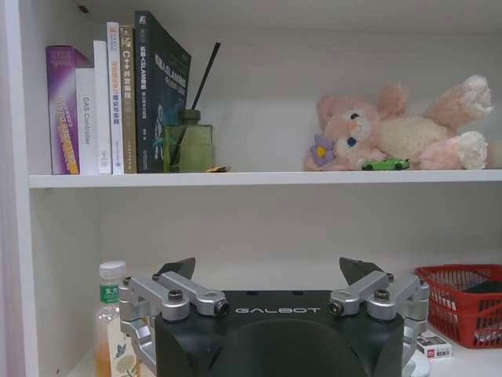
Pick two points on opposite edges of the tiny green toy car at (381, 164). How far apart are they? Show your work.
Actual size ≈ 7.5 cm
Edge pixels: (365, 164), (409, 164)
Size in pixels = 409 − 365 = 44 px
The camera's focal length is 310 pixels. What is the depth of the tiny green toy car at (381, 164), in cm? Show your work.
Distance from the camera = focal length × actual size / size in pixels = 310 × 7.5 / 44 = 52.8 cm
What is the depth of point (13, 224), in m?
0.67
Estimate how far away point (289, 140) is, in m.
0.70
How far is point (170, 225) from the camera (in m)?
0.69
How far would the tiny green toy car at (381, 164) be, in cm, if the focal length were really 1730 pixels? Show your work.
Distance from the camera = focal length × actual size / size in pixels = 1730 × 7.5 / 44 = 294.9 cm
